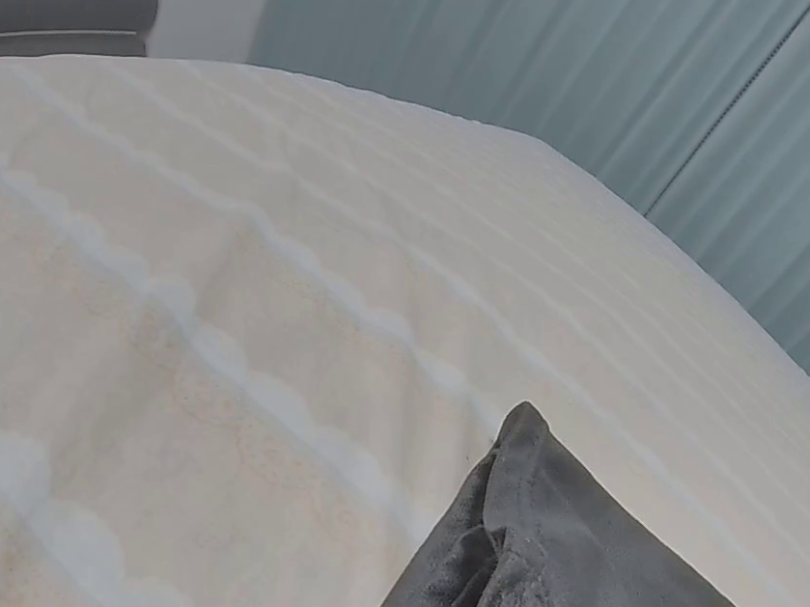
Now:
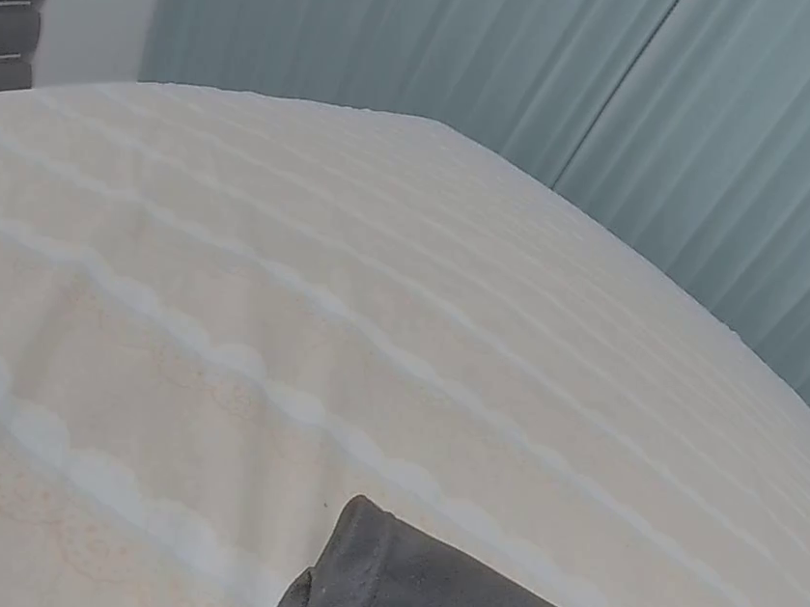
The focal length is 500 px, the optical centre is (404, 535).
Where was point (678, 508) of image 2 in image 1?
[755, 525]
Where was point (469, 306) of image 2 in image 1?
[579, 314]
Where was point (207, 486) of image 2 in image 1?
[368, 423]
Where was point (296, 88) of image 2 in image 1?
[401, 94]
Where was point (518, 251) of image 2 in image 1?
[618, 272]
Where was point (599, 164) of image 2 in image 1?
[690, 200]
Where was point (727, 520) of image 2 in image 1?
[797, 547]
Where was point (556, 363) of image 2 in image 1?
[653, 377]
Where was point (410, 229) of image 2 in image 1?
[525, 237]
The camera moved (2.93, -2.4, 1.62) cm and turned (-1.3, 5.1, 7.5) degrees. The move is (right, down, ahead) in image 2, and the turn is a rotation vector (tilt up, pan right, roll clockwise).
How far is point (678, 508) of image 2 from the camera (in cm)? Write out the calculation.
Match in image 1: (755, 525)
Lens distortion: too large to triangulate
Depth ≈ 29.1 cm
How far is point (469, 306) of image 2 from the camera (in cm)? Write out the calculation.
Match in image 1: (579, 314)
Lens distortion: too large to triangulate
Depth ≈ 31.9 cm
